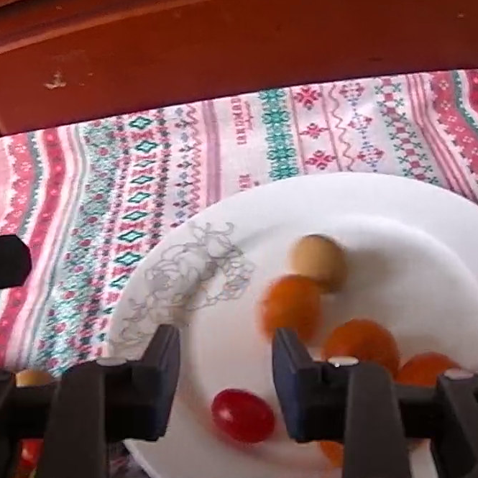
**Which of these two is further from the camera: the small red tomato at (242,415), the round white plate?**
the round white plate

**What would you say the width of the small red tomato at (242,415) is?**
roughly 1.0 in

